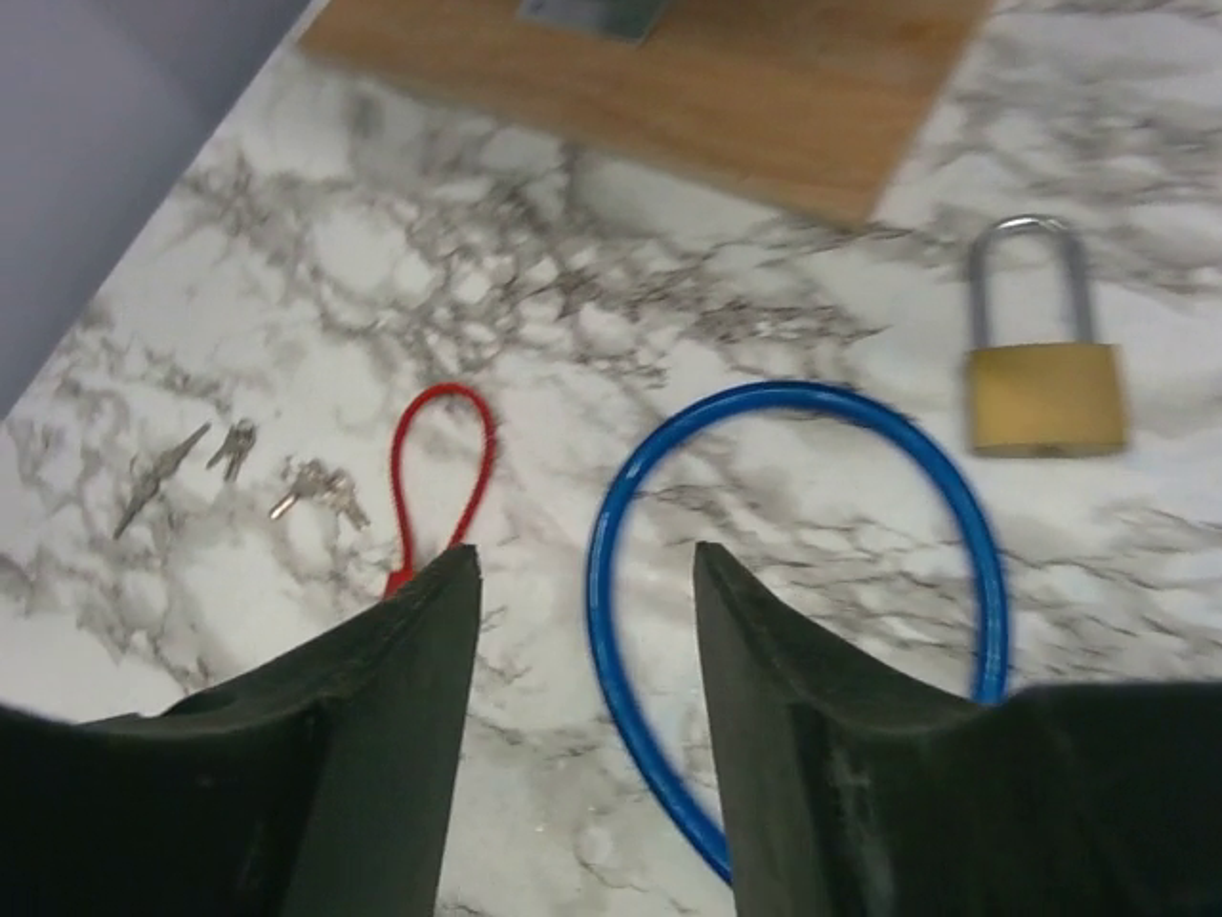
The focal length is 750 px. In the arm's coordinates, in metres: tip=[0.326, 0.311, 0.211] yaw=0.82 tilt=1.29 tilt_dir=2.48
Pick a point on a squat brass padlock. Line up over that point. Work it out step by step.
Squat brass padlock: pixel (1045, 400)
Where the gripper would land: (739, 677)
Error right in the picture ≈ 0.136 m
Error up in the picture ≈ 0.101 m
Picture right, in the arm's axes = (cos(yaw), sin(yaw)) = (cos(0.82), sin(0.82)) = (0.682, 0.731)
Picture up, in the arm's axes = (-sin(yaw), cos(yaw)) = (-0.731, 0.682)
Move = error right · picture right + error up · picture up = 0.136 · (0.682, 0.731) + 0.101 · (-0.731, 0.682) = (0.019, 0.168) m
Goal = tip + move = (0.326, 0.311) + (0.019, 0.168) = (0.345, 0.479) m
Distance to move = √(0.019² + 0.168²) = 0.169 m
Lined up to begin with (within 0.02 m)? 0.169 ≥ 0.02, so no
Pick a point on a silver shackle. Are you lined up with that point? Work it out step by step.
Silver shackle: pixel (1028, 224)
Where the gripper would land: (739, 677)
Error right in the picture ≈ 0.150 m
Error up in the picture ≈ 0.194 m
Picture right, in the arm's axes = (cos(yaw), sin(yaw)) = (cos(0.82), sin(0.82)) = (0.682, 0.731)
Picture up, in the arm's axes = (-sin(yaw), cos(yaw)) = (-0.731, 0.682)
Move = error right · picture right + error up · picture up = 0.150 · (0.682, 0.731) + 0.194 · (-0.731, 0.682) = (-0.040, 0.242) m
Goal = tip + move = (0.326, 0.311) + (-0.040, 0.242) = (0.286, 0.553) m
Distance to move = √((-0.040)² + 0.242²) = 0.245 m
Lined up (within 0.02 m)? 0.245 ≥ 0.02, so no
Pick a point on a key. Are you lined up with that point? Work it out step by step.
Key: pixel (312, 482)
Where the gripper would land: (739, 677)
Error right in the picture ≈ -0.233 m
Error up in the picture ≈ 0.116 m
Picture right, in the arm's axes = (cos(yaw), sin(yaw)) = (cos(0.82), sin(0.82)) = (0.682, 0.731)
Picture up, in the arm's axes = (-sin(yaw), cos(yaw)) = (-0.731, 0.682)
Move = error right · picture right + error up · picture up = -0.233 · (0.682, 0.731) + 0.116 · (-0.731, 0.682) = (-0.244, -0.091) m
Goal = tip + move = (0.326, 0.311) + (-0.244, -0.091) = (0.082, 0.220) m
Distance to move = √((-0.244)² + (-0.091)²) = 0.260 m
Lined up (within 0.02 m)? 0.260 ≥ 0.02, so no
